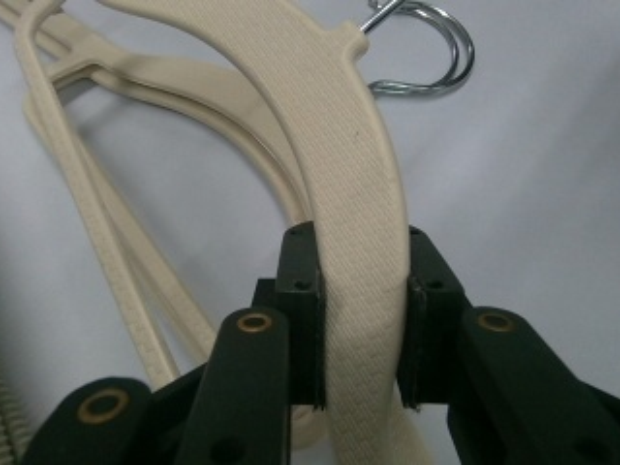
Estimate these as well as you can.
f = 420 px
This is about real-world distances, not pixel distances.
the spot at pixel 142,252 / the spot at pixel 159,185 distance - 0.029m
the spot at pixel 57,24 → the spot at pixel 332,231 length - 0.161m
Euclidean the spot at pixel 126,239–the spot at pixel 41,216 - 0.035m
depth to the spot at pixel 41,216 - 0.135m
